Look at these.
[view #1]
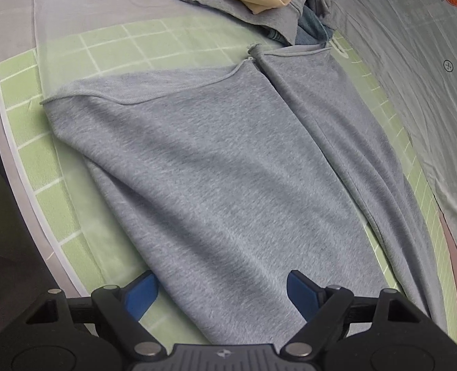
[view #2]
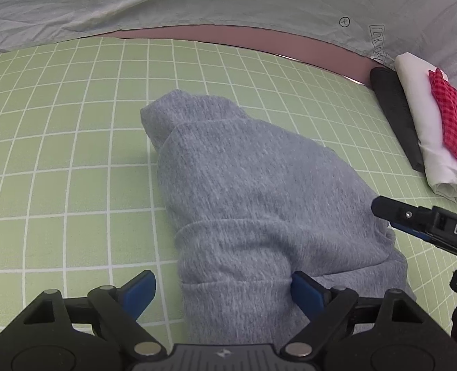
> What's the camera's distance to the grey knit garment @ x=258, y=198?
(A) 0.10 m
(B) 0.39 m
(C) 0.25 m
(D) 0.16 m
(D) 0.16 m
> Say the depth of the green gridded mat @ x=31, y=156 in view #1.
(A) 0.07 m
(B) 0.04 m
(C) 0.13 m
(C) 0.13 m
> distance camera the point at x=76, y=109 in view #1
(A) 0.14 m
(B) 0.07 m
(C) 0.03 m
(A) 0.14 m
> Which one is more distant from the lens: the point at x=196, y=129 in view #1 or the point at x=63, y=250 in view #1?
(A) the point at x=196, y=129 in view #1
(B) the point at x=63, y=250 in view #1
(A) the point at x=196, y=129 in view #1
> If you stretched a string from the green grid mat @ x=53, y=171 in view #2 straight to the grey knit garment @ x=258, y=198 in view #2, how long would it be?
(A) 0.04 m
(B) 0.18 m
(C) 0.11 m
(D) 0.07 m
(B) 0.18 m
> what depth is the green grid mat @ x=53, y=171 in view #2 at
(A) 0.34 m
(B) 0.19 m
(B) 0.19 m
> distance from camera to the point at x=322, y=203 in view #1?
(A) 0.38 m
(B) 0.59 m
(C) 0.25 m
(C) 0.25 m
